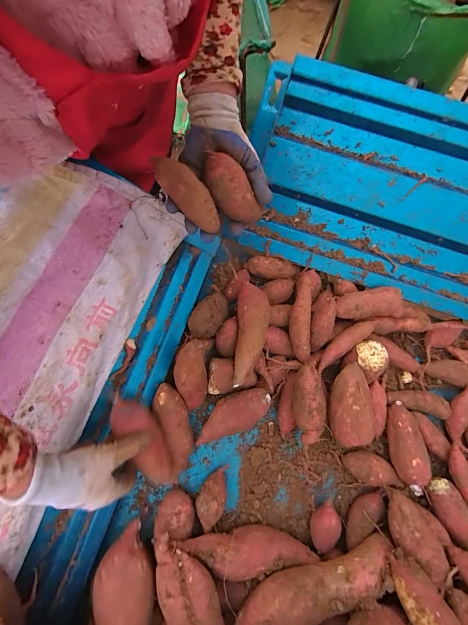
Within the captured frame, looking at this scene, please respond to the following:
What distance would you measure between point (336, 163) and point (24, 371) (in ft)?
1.871

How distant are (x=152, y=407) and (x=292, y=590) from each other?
0.991ft

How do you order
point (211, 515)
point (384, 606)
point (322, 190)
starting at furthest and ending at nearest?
1. point (322, 190)
2. point (211, 515)
3. point (384, 606)

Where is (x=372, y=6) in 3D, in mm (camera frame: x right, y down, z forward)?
(303, -669, 664)

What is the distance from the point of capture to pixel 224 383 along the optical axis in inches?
19.04

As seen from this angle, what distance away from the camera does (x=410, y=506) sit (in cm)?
42.4

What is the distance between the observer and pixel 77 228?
427 millimetres

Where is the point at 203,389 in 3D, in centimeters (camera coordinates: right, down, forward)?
(-4.9, 12.6, 49.8)

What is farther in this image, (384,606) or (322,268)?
(322,268)

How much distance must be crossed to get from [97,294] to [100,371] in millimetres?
117

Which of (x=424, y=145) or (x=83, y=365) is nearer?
(x=83, y=365)

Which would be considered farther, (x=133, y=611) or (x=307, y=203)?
(x=307, y=203)

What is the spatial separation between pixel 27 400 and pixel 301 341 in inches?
15.71

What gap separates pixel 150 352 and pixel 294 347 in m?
0.234

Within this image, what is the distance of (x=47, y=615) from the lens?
17.11 inches

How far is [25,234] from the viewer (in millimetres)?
396

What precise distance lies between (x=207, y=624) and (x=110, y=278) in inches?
18.59

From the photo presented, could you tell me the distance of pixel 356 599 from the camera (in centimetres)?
37.7

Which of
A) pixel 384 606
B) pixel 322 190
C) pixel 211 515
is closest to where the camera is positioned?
pixel 384 606

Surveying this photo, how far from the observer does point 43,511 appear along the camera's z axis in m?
0.435

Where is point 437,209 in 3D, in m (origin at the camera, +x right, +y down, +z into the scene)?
(0.340, -0.173, 0.509)

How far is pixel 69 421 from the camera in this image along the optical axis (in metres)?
0.438

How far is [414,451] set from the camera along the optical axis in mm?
453
